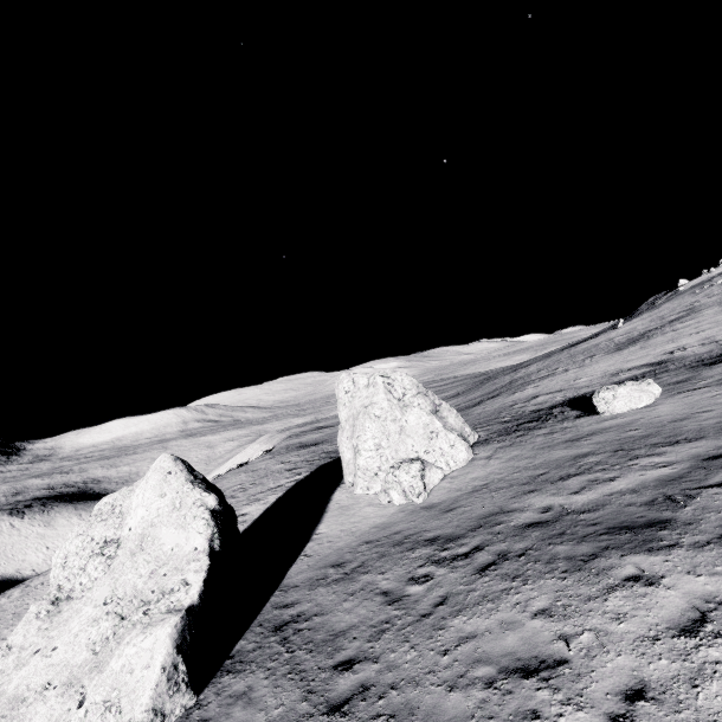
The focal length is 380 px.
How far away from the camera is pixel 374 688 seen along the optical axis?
22.4 feet

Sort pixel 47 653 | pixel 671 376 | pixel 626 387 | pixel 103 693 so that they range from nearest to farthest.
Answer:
1. pixel 103 693
2. pixel 47 653
3. pixel 626 387
4. pixel 671 376

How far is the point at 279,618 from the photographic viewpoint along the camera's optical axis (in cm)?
1082

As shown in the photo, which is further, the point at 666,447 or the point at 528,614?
the point at 666,447

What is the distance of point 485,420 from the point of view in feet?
85.2

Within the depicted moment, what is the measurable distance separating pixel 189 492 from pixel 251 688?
585 centimetres

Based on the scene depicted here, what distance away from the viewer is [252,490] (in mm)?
32718

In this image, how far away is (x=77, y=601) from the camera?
1043 cm

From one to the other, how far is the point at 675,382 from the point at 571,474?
38.5ft

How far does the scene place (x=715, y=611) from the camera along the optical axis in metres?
5.34

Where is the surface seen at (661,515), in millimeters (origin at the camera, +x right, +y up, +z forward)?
(6453, -3352, 7982)

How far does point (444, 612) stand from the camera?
26.1 ft

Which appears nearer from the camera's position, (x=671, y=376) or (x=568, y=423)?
(x=568, y=423)

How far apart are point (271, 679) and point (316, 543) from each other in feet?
24.0

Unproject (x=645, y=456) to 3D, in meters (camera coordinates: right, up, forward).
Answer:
(8.67, -2.95, 11.35)

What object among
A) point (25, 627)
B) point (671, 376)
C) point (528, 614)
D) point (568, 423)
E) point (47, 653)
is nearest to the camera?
point (528, 614)

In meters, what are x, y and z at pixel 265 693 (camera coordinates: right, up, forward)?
(-2.03, -7.13, 7.96)

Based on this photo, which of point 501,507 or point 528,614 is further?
point 501,507

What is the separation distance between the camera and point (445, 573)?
31.0 ft

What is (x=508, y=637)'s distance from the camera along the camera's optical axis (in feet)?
21.4

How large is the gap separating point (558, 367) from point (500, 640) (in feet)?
122

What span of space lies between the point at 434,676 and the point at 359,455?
10399mm

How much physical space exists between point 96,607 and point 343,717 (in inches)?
295
